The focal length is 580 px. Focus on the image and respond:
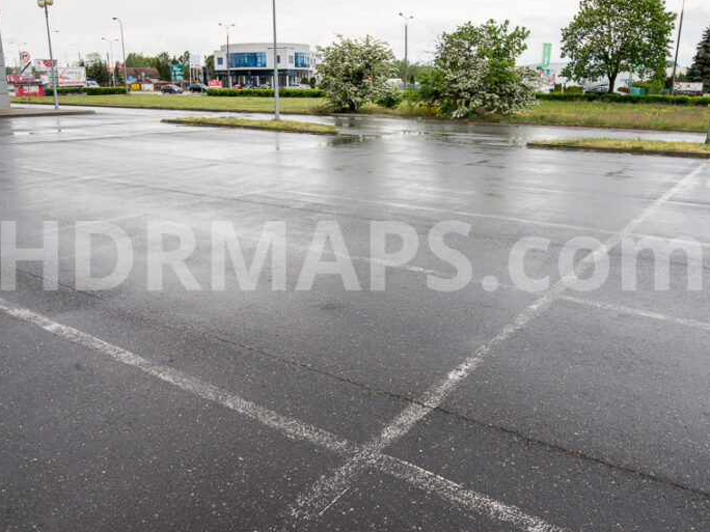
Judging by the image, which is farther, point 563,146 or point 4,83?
point 4,83

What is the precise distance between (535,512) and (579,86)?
275 ft

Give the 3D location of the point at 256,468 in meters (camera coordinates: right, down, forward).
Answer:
(-0.53, 1.09, 3.16)

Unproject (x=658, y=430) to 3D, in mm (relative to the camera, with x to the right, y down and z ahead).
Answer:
(1836, 997, 3535)

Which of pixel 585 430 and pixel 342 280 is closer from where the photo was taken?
pixel 585 430

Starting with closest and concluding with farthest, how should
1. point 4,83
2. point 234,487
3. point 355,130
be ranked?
point 234,487 < point 355,130 < point 4,83

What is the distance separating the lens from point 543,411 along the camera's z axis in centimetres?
372

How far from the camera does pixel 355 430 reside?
11.4 feet

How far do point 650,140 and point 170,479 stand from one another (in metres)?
22.6

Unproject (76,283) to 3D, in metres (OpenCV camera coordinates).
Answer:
(-2.87, 0.18, 5.96)

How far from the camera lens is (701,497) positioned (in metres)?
2.98

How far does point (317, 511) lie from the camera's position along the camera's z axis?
284 cm

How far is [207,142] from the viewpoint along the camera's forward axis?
20.0 meters

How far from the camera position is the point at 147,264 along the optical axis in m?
6.50

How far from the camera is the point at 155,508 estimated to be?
2857 millimetres

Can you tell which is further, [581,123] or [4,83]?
[4,83]

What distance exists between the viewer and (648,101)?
54.3 meters

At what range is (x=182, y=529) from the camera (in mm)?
2733

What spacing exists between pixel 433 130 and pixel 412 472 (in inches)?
1012

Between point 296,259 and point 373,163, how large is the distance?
901cm

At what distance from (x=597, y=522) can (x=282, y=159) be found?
13.9 m

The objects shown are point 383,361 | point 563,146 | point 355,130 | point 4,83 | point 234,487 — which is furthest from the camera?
point 4,83

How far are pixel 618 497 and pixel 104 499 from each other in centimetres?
259
